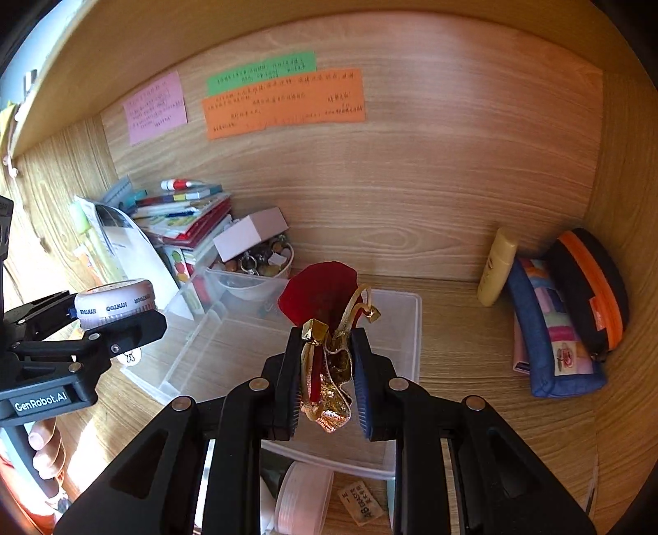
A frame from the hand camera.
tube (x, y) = (496, 268)
